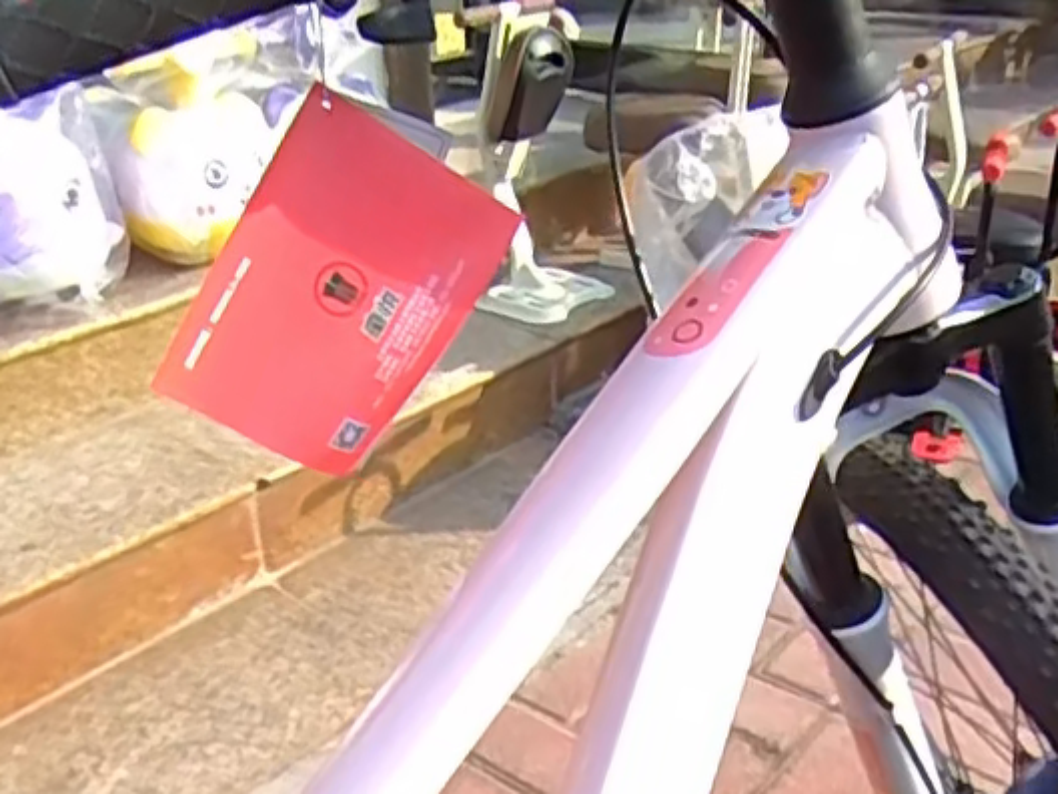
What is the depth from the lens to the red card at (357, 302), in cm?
45.7
